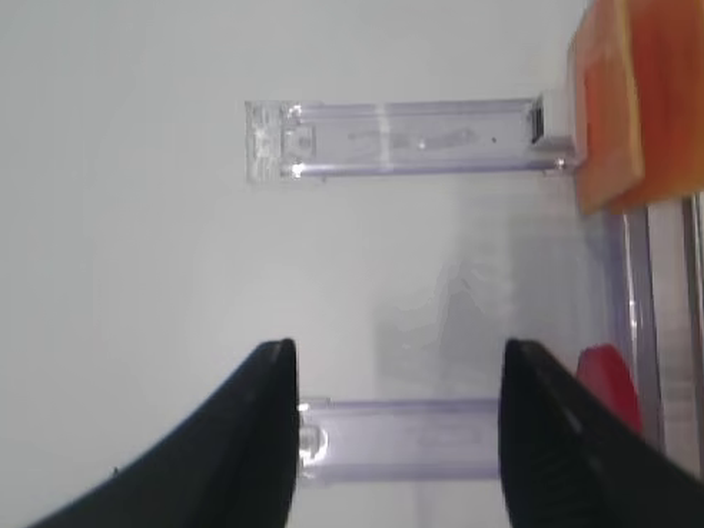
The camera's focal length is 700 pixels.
Depth reading at pixel [703, 166]? [cm] Round it. Tell me briefly.
=> Around 24cm.
Depth reading at pixel [53, 461]? [cm] Round it. Tell me briefly.
=> Around 34cm.
Depth reading at pixel [55, 377]? [cm] Round it. Tell me briefly.
=> Around 34cm.
Depth reading at pixel [624, 514]? [cm] Round it. Tell me briefly.
=> Around 7cm.
Depth reading at pixel [447, 206]? [cm] Round it. Tell me briefly.
=> Around 33cm.
Depth reading at pixel [37, 316]? [cm] Round it. Tell me briefly.
=> Around 35cm.
